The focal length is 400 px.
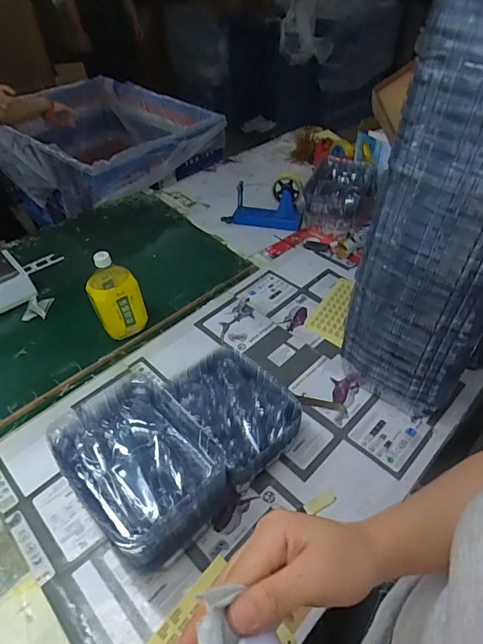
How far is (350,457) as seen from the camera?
691 millimetres

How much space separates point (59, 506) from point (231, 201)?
0.963 m

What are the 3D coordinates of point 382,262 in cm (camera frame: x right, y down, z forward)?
(20.7, -8.8, 59.0)

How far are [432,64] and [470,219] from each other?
6.85 inches

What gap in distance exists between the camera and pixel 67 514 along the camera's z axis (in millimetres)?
631

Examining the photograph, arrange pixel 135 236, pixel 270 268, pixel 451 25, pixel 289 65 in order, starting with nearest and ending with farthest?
pixel 451 25 < pixel 270 268 < pixel 135 236 < pixel 289 65

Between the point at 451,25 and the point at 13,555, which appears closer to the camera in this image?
the point at 451,25

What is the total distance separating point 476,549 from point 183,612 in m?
0.414

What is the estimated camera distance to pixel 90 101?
170.1cm

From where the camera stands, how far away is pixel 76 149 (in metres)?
1.777

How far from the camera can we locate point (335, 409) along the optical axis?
2.483 feet

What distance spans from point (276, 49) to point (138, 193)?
1621 mm

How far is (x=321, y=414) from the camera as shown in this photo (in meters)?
0.752

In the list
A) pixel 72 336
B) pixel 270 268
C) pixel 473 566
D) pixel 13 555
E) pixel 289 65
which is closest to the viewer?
pixel 473 566

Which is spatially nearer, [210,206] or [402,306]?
[402,306]

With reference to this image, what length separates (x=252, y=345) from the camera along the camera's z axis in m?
0.882

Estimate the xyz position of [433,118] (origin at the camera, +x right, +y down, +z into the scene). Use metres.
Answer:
(0.215, -0.228, 0.449)

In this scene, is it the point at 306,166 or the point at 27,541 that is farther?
the point at 306,166

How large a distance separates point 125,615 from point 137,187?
119.1 cm

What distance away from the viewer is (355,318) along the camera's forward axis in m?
0.686

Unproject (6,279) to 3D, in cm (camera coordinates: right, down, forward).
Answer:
(-55.4, -10.0, 94.5)

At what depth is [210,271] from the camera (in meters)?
1.064

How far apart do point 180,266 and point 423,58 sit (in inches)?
29.59
